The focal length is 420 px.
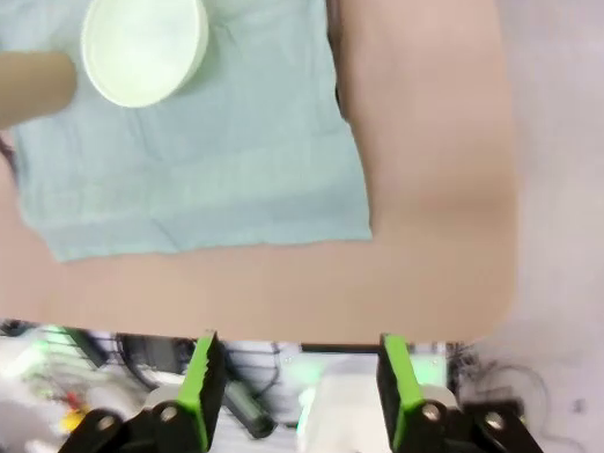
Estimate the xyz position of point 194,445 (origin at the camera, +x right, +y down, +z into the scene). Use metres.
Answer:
(-0.025, 0.052, 0.088)

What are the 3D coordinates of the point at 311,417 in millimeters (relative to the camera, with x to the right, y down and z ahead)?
(14, 254, 520)

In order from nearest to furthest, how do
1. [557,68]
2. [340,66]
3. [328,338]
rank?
[340,66] → [328,338] → [557,68]

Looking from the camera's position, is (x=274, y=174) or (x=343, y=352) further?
(x=343, y=352)

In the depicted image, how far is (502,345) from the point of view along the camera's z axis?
1316mm

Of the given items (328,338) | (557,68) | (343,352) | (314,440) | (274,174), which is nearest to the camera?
(274,174)

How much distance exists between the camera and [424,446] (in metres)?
0.09

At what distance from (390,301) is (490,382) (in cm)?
129.6

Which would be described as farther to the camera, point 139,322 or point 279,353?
point 279,353

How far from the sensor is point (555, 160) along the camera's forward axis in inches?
41.74

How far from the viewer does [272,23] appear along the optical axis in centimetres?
30.3

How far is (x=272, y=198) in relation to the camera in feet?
1.13

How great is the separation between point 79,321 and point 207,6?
0.43 m

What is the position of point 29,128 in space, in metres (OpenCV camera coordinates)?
(-0.313, -0.116, 0.405)

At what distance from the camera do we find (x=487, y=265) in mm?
328

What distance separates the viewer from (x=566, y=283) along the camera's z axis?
116.6 cm

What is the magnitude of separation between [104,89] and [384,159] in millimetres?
232

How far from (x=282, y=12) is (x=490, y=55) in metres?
0.16

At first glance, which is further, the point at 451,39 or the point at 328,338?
the point at 328,338

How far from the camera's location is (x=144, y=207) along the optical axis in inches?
14.76

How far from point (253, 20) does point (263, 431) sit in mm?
584

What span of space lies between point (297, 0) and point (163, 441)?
0.30 meters

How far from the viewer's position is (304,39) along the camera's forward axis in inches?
11.81
